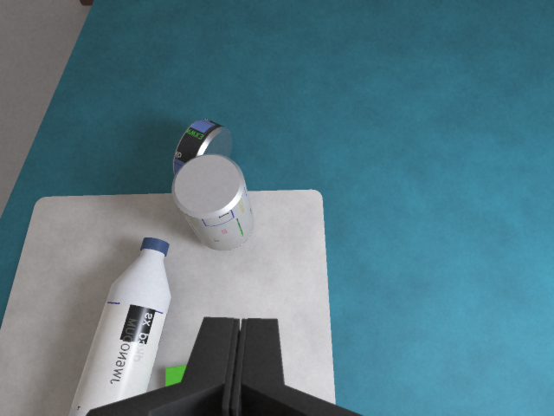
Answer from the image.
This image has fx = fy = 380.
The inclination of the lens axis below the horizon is 66 degrees.
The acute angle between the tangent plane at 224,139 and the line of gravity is 0 degrees.
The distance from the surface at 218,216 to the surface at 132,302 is 12.4 cm.
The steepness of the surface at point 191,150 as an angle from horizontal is 24 degrees.
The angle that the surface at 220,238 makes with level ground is 90 degrees.
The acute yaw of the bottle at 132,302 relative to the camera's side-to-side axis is 81 degrees.
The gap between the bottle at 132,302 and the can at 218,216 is 3.2 cm.
